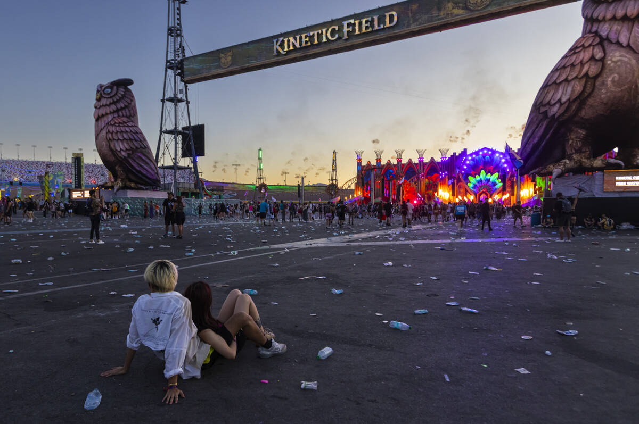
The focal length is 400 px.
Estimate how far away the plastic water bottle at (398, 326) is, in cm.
445.3
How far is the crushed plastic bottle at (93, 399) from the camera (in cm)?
279.5
